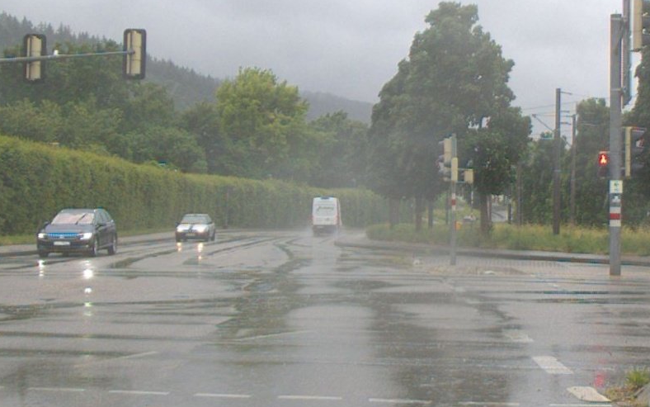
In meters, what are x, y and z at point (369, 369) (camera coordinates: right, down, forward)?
(0.40, 1.46, 12.27)

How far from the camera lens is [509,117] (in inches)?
2105

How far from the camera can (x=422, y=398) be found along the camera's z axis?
10.4 m

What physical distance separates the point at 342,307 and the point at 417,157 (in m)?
35.1

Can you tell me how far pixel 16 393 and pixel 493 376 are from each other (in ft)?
13.4

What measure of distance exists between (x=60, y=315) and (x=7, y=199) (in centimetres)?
3590

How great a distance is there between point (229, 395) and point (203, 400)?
387 mm

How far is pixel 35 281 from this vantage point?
86.7 ft

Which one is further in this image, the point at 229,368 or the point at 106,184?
the point at 106,184

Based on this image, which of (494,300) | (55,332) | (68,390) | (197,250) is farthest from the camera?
(197,250)

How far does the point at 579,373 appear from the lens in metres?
12.2

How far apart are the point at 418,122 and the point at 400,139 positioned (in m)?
1.00

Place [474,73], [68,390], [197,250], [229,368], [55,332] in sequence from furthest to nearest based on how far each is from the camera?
[197,250] → [474,73] → [55,332] → [229,368] → [68,390]

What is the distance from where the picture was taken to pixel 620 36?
3217 cm

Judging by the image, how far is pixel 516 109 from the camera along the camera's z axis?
183 ft

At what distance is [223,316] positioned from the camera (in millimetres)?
18050

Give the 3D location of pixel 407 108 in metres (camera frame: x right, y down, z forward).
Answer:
(3.32, -3.62, 53.35)

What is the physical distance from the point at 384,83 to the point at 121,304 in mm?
46670

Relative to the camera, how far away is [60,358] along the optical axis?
43.2ft

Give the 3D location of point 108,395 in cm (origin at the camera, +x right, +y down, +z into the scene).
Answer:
(-173, 146, 1069)

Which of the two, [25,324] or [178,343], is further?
[25,324]

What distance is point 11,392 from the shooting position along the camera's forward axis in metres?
10.7

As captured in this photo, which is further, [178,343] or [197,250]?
[197,250]
